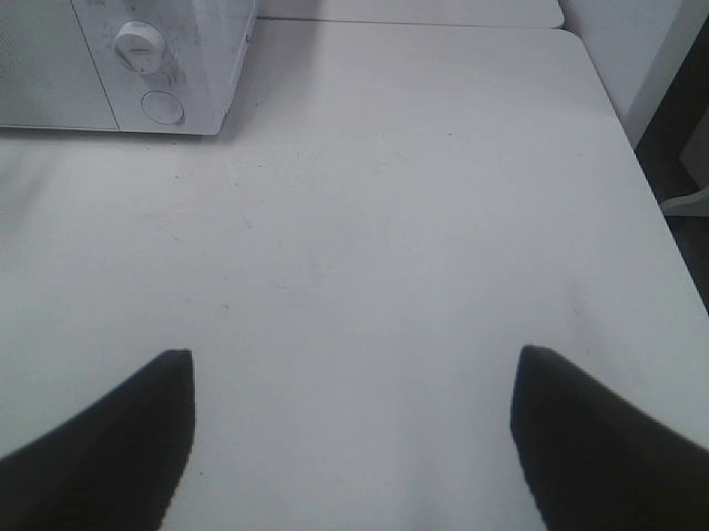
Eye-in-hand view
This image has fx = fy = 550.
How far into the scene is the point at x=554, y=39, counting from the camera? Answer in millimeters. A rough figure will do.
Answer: roughly 668 millimeters
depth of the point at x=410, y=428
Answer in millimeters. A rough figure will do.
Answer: roughly 351 millimeters
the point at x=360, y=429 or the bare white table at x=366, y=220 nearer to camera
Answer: the point at x=360, y=429
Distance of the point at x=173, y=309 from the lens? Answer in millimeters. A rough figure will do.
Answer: roughly 408 millimeters
